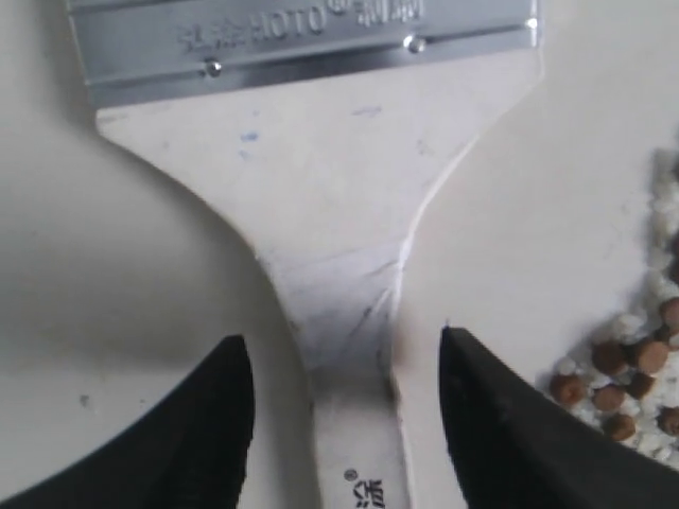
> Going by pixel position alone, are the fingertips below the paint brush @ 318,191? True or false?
true
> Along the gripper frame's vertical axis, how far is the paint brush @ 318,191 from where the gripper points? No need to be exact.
0.04 metres up
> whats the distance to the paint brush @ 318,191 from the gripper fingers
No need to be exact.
about 0.04 metres
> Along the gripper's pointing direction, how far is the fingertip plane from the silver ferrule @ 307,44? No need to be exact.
about 0.01 metres
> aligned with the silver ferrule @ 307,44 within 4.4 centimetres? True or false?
false
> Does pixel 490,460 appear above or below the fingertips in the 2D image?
below
